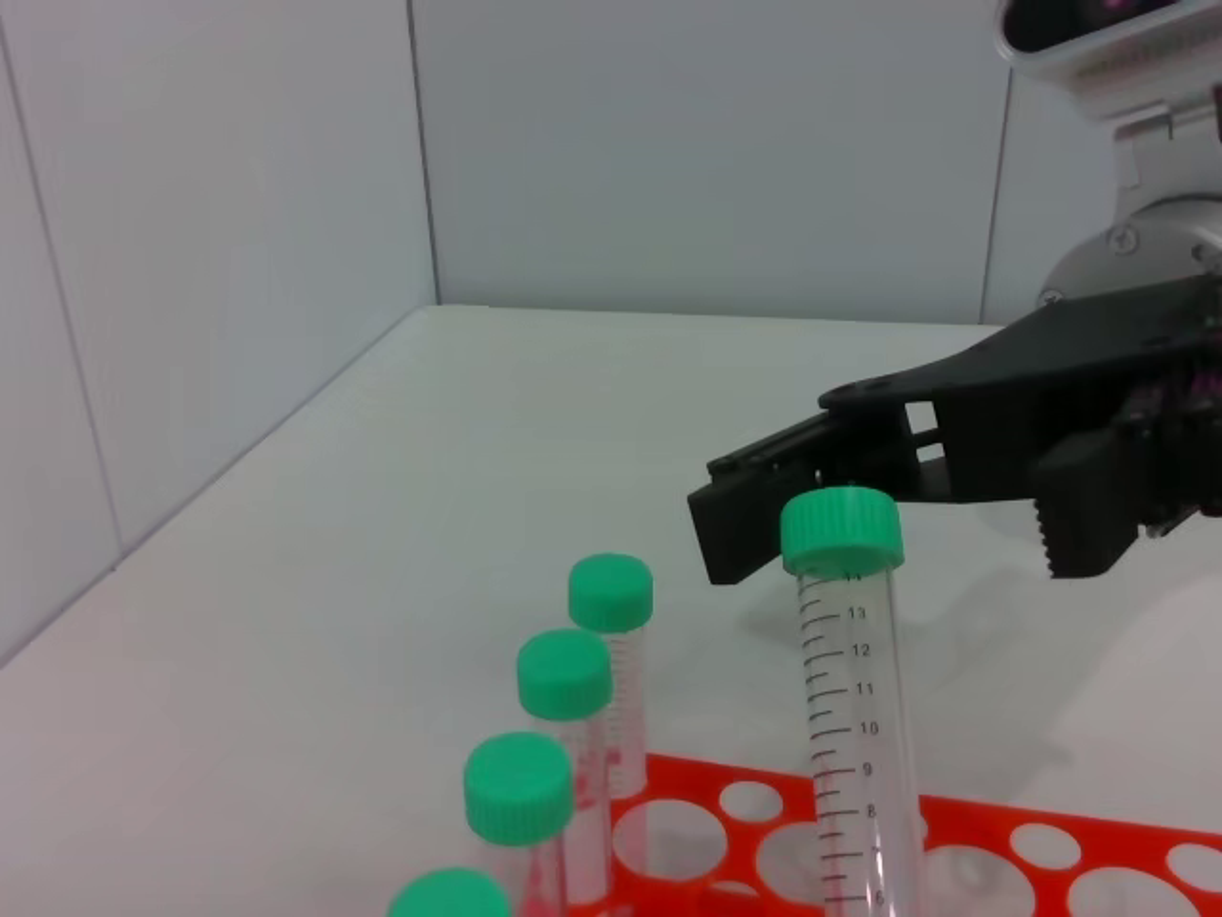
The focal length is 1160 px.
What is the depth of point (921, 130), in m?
0.723
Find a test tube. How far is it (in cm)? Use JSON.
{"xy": [562, 663], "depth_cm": 24.9}
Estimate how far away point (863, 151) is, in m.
0.734
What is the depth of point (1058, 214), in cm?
73.0
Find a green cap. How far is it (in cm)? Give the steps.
Location: (520, 774)
Edge pixels: (518, 732), (518, 845)
Apparent size = 845 − 732 = 113 px
Physical size ≈ 2.2 cm
Distance = focal length × physical size ÷ apparent size = 1160 × 2.2 ÷ 113 = 22.6 cm
